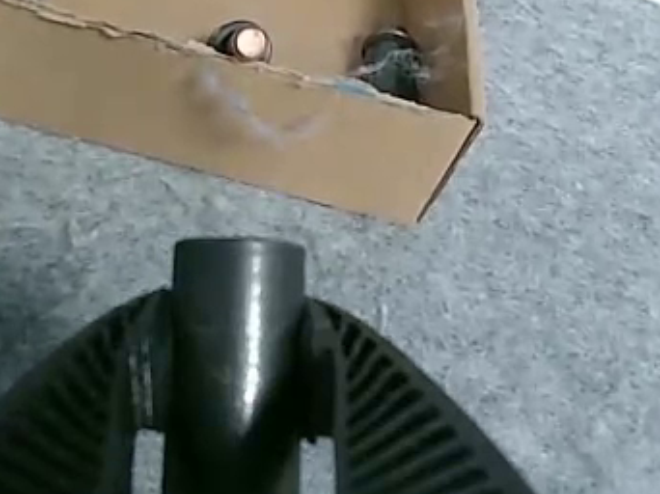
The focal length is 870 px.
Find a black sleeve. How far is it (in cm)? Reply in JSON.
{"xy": [230, 369], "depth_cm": 11.7}
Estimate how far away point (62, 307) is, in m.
0.22
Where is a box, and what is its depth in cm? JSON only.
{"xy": [126, 83], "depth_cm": 24.3}
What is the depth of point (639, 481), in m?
0.24
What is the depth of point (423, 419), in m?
0.10
